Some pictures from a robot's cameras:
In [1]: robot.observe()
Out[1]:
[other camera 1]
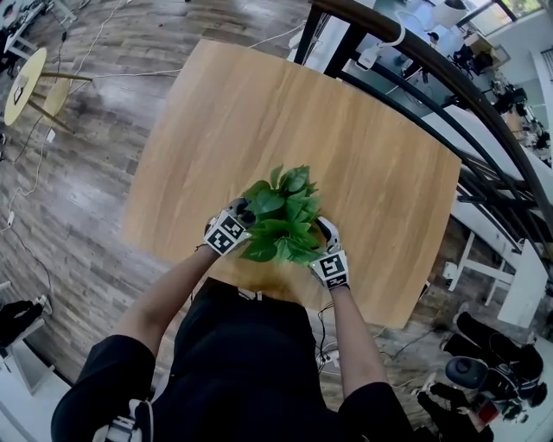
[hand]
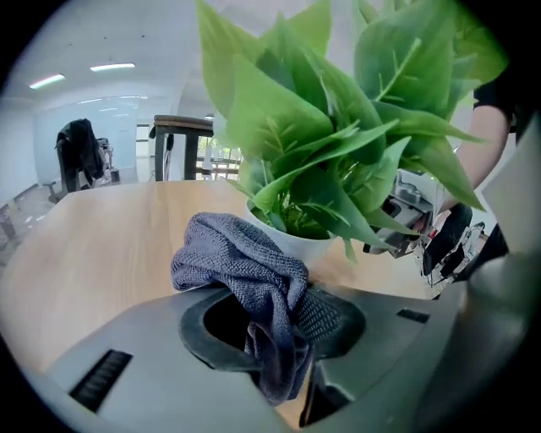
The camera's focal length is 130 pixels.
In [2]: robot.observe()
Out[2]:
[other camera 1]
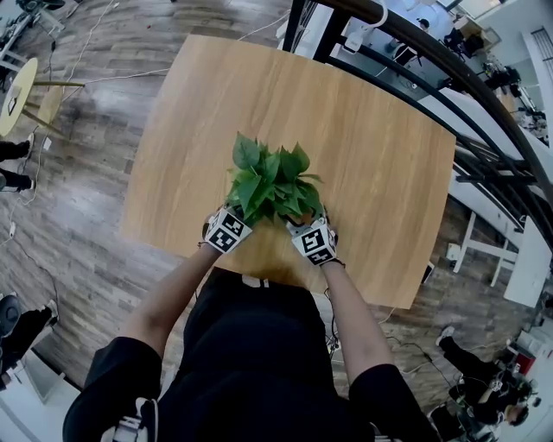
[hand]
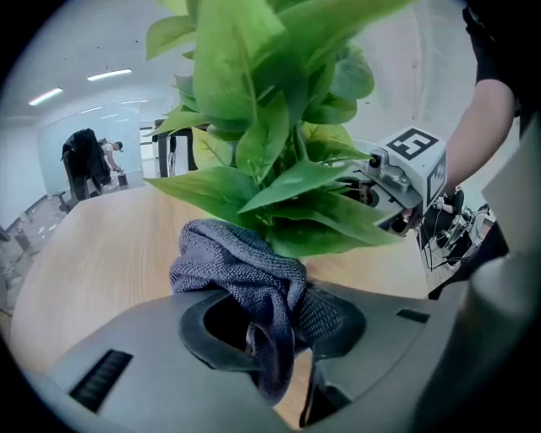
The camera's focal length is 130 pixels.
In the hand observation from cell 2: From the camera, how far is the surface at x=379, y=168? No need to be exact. 13 centimeters.
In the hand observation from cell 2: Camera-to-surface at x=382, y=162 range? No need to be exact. 12 centimeters.
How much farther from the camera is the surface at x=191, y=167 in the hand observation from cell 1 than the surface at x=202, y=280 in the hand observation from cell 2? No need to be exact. 47 centimeters.
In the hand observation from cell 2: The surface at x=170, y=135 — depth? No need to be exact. 44 centimeters.
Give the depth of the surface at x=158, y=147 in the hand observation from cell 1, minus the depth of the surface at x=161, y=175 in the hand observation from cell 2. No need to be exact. -6 centimeters.
